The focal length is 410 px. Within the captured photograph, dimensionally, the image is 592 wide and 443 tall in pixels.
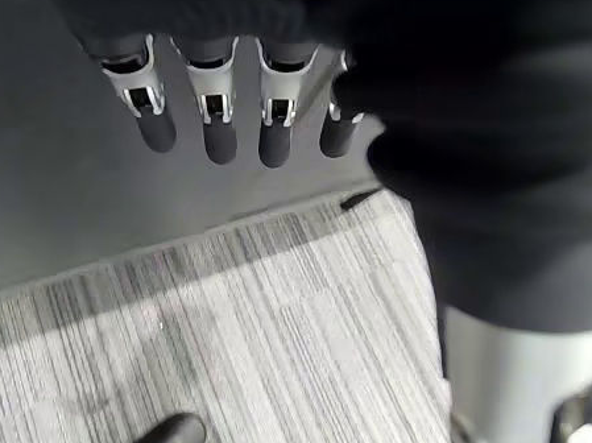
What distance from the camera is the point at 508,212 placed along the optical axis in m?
0.065

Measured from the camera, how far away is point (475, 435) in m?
0.093

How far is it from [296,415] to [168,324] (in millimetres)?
229

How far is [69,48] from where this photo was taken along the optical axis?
15.1 cm

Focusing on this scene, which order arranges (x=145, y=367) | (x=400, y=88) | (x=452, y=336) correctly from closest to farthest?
(x=400, y=88), (x=452, y=336), (x=145, y=367)

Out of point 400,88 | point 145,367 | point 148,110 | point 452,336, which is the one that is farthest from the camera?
point 145,367

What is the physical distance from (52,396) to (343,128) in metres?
0.590

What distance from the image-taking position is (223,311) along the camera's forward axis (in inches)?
25.06

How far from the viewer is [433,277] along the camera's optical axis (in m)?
0.090

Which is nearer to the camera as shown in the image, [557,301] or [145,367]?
[557,301]

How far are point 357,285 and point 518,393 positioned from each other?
0.626 m

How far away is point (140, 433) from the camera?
1.835 ft

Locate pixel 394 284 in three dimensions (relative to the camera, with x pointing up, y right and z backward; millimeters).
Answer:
(-106, 166, -724)

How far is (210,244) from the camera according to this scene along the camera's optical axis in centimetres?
66.4

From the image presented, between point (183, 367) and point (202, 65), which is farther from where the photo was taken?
point (183, 367)

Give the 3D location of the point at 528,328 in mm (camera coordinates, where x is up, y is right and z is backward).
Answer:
(-19, 40, -77)

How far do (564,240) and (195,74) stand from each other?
0.121 meters

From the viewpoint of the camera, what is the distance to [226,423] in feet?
1.911

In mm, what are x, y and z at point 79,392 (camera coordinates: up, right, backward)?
(-237, -300, -551)

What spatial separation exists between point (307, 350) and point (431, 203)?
0.604 meters

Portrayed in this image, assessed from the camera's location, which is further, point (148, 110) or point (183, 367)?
point (183, 367)

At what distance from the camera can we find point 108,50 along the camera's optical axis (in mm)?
99
